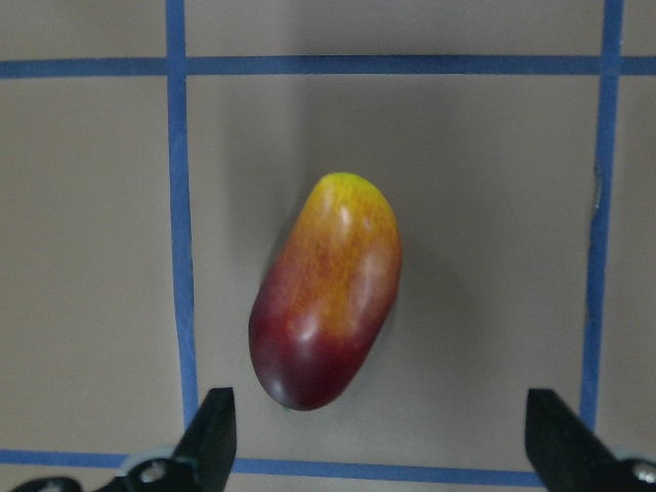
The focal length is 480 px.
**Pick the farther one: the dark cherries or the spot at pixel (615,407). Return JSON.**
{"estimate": null}

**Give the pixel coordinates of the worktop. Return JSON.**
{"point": [491, 256]}

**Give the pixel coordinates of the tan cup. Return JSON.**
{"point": null}

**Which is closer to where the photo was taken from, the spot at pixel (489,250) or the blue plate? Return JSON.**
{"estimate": null}

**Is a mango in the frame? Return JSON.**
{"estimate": true}

